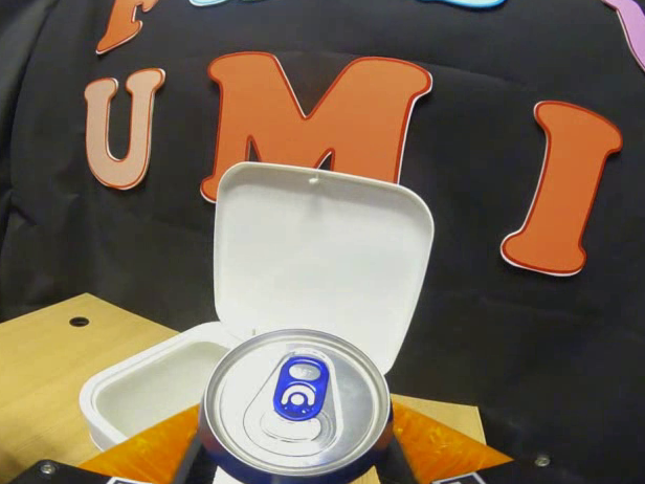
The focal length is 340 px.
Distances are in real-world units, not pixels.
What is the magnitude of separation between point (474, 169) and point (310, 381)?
0.412 m

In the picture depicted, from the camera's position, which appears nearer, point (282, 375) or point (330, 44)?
point (282, 375)

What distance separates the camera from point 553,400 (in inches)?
18.20

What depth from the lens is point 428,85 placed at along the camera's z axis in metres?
0.387

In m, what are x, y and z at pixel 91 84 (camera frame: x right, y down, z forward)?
(-0.512, -0.425, 0.548)

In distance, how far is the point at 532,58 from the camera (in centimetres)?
33.1

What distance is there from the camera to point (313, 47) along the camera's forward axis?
16.32 inches

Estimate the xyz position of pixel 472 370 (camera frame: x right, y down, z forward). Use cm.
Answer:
(27.5, 25.3, 51.5)

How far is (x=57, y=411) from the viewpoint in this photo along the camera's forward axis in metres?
0.352

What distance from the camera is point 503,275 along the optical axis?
448 mm

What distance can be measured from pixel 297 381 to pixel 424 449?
5.4 cm

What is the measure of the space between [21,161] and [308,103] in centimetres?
75.2

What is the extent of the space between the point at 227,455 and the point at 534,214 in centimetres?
47.7

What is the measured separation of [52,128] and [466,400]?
118.5 cm

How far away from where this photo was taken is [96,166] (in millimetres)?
610

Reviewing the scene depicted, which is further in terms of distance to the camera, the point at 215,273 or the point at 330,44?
the point at 330,44

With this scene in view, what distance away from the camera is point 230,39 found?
0.440 metres

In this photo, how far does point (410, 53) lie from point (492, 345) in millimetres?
522

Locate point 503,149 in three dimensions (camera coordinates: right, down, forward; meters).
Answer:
(0.247, -0.144, 0.391)

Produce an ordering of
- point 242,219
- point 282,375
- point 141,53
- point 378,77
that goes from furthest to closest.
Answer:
1. point 141,53
2. point 378,77
3. point 242,219
4. point 282,375

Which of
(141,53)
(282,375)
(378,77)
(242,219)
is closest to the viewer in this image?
(282,375)

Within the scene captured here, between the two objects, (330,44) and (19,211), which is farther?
(19,211)

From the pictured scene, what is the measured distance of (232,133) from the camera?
1.594 feet
